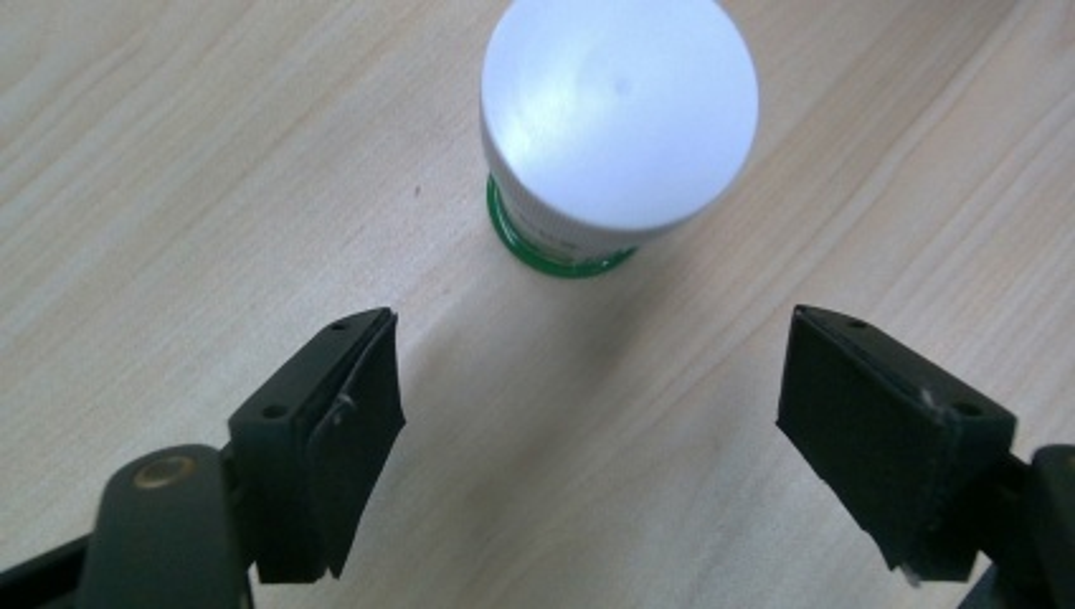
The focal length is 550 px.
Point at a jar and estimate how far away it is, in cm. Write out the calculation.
Location: (614, 125)
Endpoints: (482, 139), (751, 139)
Apparent size = 751 − 482 = 269 px
True size ≈ 3.8 cm
Depth = focal length × true size ÷ apparent size = 550 × 3.8 ÷ 269 = 7.8 cm
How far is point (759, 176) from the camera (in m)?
0.135
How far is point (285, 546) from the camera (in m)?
0.066
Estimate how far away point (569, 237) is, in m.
0.084
